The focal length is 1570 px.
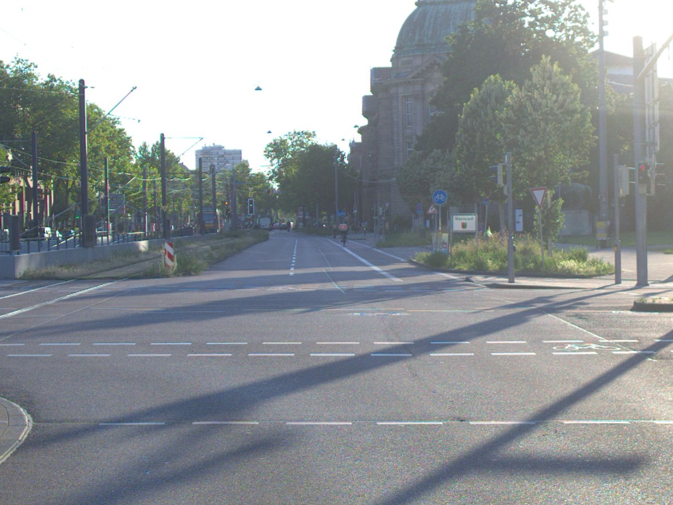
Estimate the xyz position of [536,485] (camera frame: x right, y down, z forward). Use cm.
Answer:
(117, 136, 920)

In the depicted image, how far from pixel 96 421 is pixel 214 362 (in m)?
5.28

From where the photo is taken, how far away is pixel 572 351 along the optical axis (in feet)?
60.9

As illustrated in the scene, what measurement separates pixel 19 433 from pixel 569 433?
4063mm

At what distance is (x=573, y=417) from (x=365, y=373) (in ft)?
12.8

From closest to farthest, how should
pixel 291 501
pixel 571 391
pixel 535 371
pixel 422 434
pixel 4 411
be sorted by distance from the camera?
pixel 291 501
pixel 422 434
pixel 4 411
pixel 571 391
pixel 535 371

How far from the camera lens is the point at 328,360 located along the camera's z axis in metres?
17.5

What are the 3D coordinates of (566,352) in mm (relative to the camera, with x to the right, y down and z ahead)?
(2729, 1174, 18563)

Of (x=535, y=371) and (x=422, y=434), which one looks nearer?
(x=422, y=434)

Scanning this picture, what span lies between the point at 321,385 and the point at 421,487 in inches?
229

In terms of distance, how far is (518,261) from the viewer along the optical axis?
52.1 metres

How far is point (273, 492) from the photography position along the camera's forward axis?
349 inches

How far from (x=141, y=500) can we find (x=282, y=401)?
482cm

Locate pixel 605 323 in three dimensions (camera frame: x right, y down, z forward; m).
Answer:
(4.04, 1.07, 23.52)

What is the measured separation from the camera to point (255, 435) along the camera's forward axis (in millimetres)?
11358

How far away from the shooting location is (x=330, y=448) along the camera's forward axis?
10.8m

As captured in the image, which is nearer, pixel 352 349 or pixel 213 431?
pixel 213 431

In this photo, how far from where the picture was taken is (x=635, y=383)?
15.0m

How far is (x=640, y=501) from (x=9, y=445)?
443cm

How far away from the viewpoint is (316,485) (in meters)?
9.25

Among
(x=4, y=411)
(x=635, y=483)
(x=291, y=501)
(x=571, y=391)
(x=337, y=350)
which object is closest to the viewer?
(x=291, y=501)

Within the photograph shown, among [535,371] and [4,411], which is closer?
[4,411]

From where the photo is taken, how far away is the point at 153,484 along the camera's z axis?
9.20 meters
